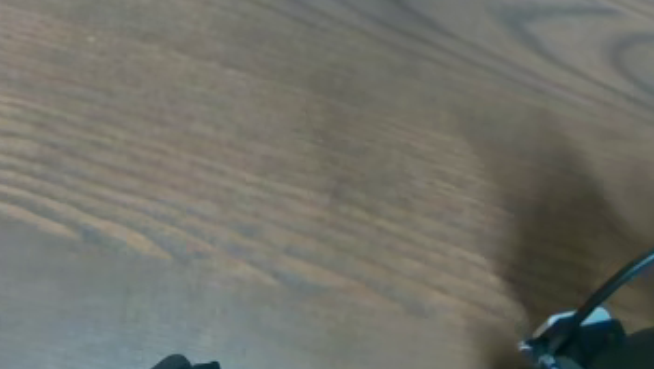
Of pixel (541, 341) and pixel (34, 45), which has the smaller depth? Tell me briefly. Pixel (541, 341), by the look of it.
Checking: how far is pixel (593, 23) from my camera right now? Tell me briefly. 495 millimeters, roughly.
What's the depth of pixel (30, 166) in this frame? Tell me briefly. 414 millimeters from the camera.
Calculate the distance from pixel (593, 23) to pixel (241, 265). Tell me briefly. My estimate is 350 millimeters.
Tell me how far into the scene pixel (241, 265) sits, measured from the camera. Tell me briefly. It's about 416 millimeters away.
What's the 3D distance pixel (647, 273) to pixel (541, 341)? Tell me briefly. Roughly 172 millimeters.
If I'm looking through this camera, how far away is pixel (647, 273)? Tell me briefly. Looks like 452 millimeters.
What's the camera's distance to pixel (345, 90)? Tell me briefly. Depth: 453 millimeters.
